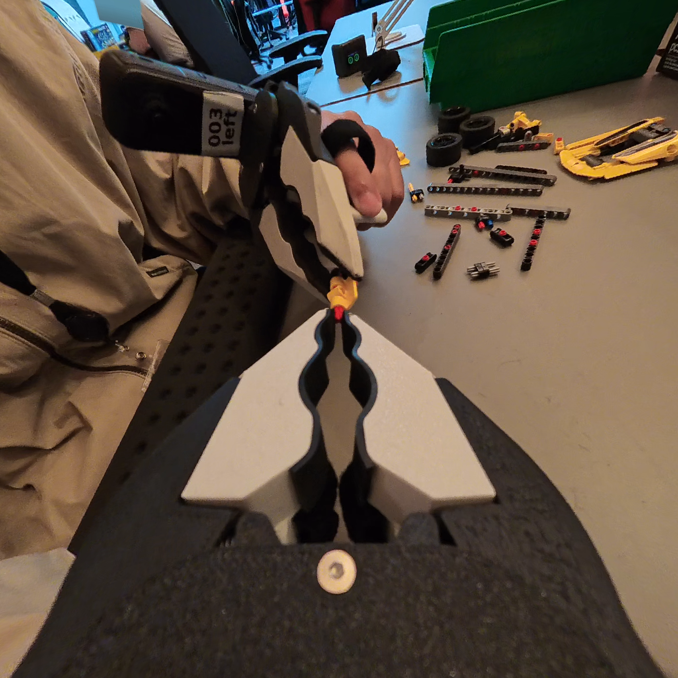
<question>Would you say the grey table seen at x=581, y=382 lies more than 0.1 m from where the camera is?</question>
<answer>Yes.</answer>
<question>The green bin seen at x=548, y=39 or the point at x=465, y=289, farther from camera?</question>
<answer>green bin seen at x=548, y=39</answer>
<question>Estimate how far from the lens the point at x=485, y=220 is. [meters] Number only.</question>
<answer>0.316</answer>
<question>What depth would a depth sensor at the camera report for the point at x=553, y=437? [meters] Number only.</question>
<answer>0.182</answer>
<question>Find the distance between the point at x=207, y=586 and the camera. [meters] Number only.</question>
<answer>0.047</answer>
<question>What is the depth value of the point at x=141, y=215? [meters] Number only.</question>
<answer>0.394</answer>
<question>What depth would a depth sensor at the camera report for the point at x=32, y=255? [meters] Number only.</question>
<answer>0.285</answer>
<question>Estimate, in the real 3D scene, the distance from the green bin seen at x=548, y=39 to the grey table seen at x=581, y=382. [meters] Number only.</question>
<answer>0.478</answer>
